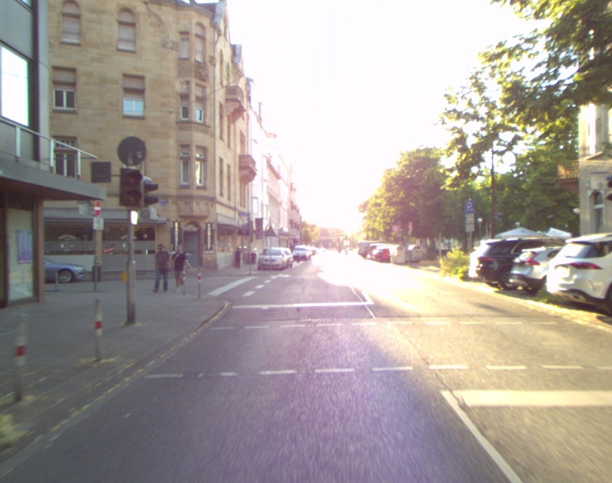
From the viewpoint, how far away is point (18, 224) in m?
13.2

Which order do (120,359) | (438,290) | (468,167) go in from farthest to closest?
(468,167)
(438,290)
(120,359)

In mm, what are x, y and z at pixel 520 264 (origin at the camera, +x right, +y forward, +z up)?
(6386, 15130, -704)

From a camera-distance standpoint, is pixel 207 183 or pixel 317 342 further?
pixel 207 183

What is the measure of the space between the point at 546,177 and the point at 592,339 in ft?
120

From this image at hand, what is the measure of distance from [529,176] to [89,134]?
34477mm

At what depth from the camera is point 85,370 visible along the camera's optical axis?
730 cm

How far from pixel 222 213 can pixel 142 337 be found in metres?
26.7

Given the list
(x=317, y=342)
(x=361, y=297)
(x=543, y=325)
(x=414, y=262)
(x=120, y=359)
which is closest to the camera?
(x=120, y=359)

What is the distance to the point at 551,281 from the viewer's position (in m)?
11.9

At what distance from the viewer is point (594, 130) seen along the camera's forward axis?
2367cm

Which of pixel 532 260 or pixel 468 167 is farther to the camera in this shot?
pixel 468 167

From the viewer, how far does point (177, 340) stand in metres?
9.74

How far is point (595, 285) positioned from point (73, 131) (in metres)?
27.5

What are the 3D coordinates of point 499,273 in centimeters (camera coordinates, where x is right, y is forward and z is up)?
(661, 1732, -109)

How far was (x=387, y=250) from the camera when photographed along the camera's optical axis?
4985 centimetres

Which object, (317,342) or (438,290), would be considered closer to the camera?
(317,342)

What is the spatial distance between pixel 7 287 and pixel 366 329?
858 cm

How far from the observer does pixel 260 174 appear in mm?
55184

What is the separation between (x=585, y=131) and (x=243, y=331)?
21.4 m

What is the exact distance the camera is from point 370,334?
31.9 feet

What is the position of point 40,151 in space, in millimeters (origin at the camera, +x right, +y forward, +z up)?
(-6806, 13754, 2317)

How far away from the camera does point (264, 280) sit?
83.0ft
